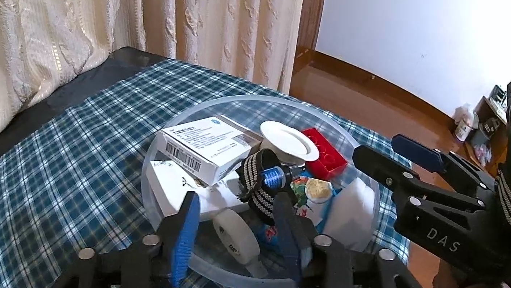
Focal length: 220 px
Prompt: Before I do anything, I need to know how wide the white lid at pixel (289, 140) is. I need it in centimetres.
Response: Probably around 5.8 centimetres.

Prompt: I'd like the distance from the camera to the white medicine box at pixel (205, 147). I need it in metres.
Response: Looks like 0.178 metres.

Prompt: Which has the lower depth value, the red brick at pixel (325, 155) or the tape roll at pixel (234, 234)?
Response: The tape roll is closer.

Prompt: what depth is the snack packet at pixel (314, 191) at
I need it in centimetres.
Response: 18.8 centimetres, roughly.

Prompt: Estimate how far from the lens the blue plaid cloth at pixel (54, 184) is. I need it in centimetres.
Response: The depth is 19.0 centimetres.

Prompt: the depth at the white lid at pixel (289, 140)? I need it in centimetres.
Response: Maybe 20.7 centimetres.

